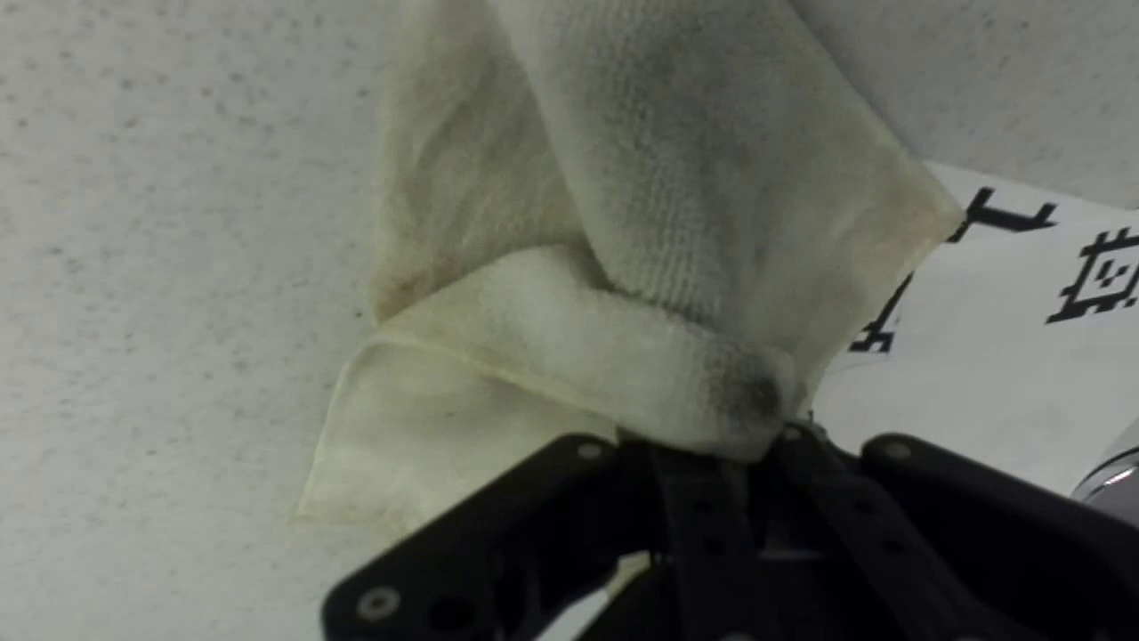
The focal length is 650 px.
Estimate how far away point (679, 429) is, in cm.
12.7
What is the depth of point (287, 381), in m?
0.20
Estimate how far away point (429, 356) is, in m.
0.20
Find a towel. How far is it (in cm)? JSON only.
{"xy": [662, 212], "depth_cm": 14.7}
